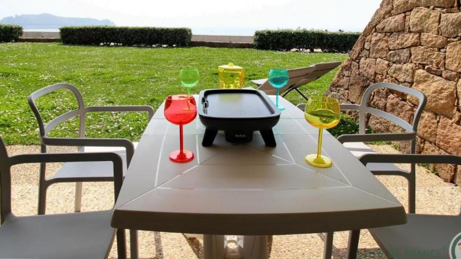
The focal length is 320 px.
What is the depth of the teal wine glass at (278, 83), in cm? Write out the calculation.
Opposite edges: (279, 68), (279, 109)
Real size ≈ 23.0 cm
Size in the image = 109 - 68 = 41 px
Distance = focal length * real size / size in the image = 320 * 23.0 / 41 = 179.5 cm
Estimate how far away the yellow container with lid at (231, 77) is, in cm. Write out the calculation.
Opposite edges: (218, 75), (244, 75)
Real size ≈ 15.0 cm
Size in the image = 244 - 218 = 26 px
Distance = focal length * real size / size in the image = 320 * 15.0 / 26 = 184.6 cm
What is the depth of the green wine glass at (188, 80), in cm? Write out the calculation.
Opposite edges: (188, 66), (188, 93)
Real size ≈ 15.1 cm
Size in the image = 93 - 66 = 27 px
Distance = focal length * real size / size in the image = 320 * 15.1 / 27 = 179.0 cm
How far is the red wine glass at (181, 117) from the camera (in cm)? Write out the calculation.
Opposite edges: (180, 94), (180, 163)
Real size ≈ 23.2 cm
Size in the image = 163 - 94 = 69 px
Distance = focal length * real size / size in the image = 320 * 23.2 / 69 = 107.6 cm
